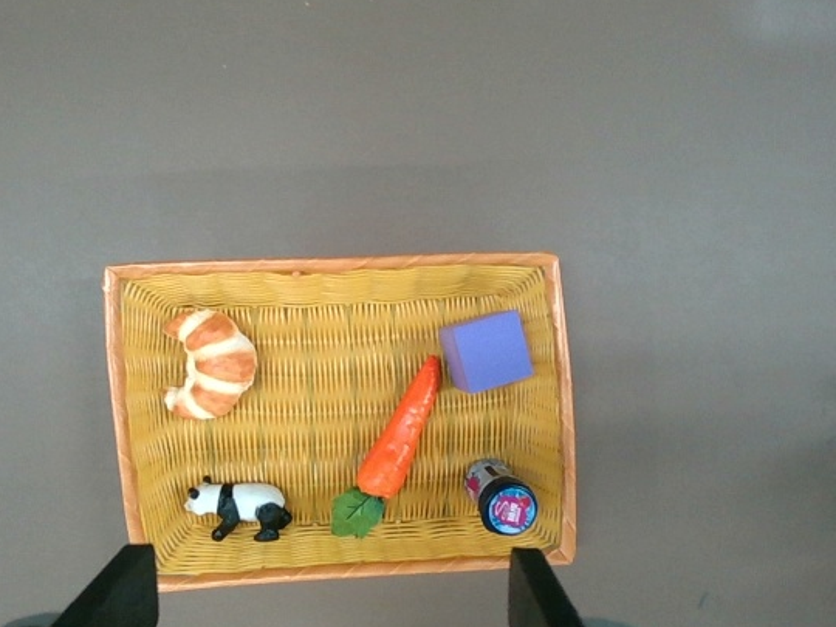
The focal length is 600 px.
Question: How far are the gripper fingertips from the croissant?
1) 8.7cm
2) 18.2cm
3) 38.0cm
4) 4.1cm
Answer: 3

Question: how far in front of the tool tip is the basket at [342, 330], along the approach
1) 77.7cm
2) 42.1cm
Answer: 2

